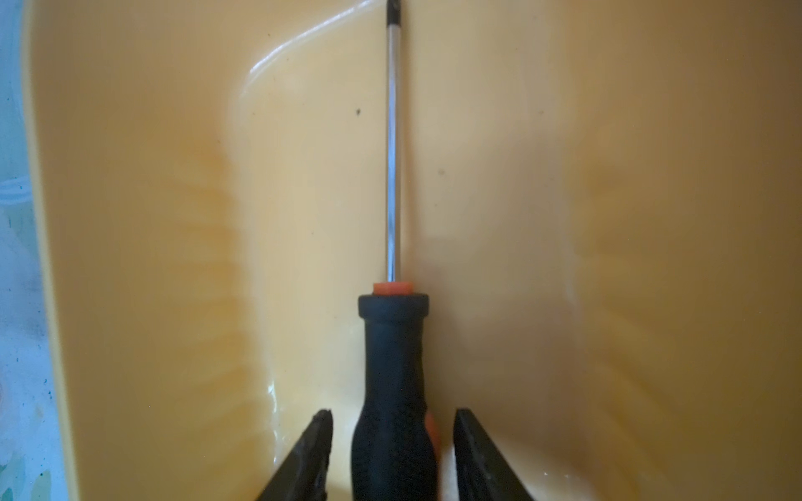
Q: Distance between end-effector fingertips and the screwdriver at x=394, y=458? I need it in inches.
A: 0.4 inches in a straight line.
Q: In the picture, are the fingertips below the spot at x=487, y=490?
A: No.
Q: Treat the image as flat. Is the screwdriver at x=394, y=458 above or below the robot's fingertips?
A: The screwdriver at x=394, y=458 appears below the robot's fingertips in the image.
